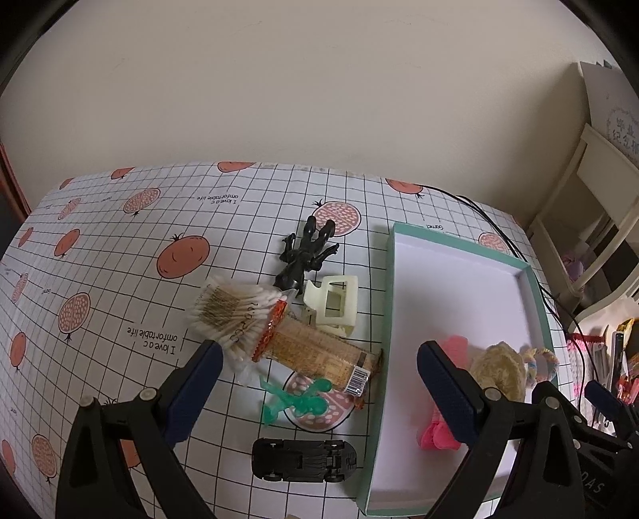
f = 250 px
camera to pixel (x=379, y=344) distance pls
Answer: Its depth is about 8.6 inches.
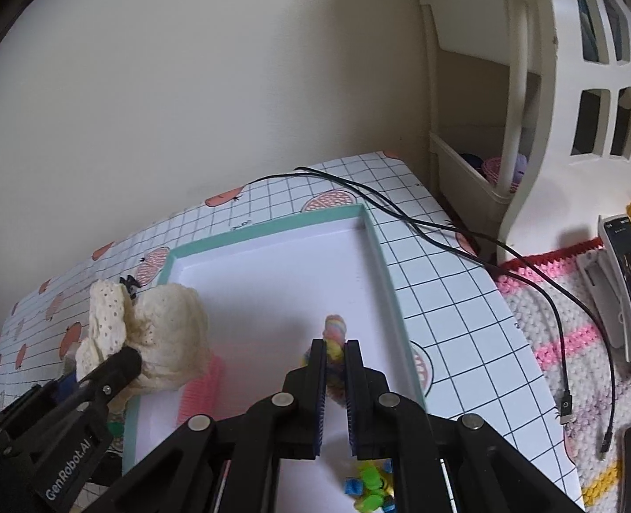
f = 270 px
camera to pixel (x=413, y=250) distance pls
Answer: Its depth is about 9.9 inches.
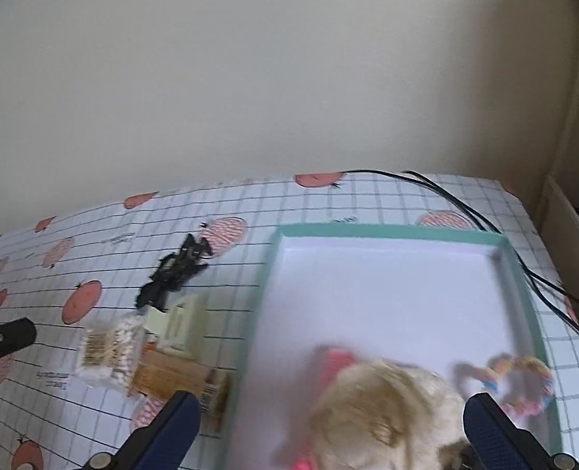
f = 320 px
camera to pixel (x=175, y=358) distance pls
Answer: Its depth is about 8.9 inches.
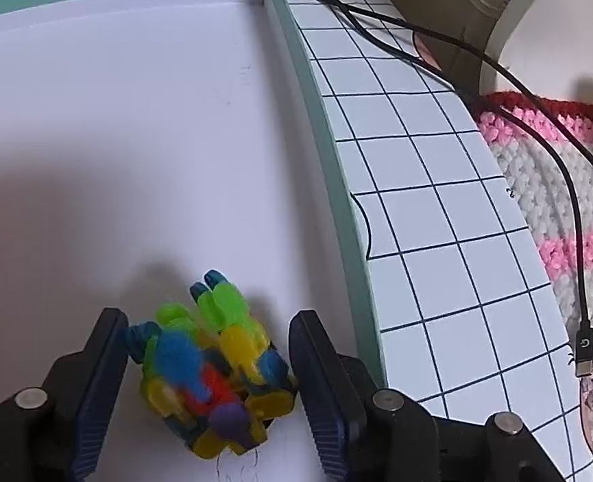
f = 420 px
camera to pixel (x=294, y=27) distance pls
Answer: Its depth is about 7.0 inches.
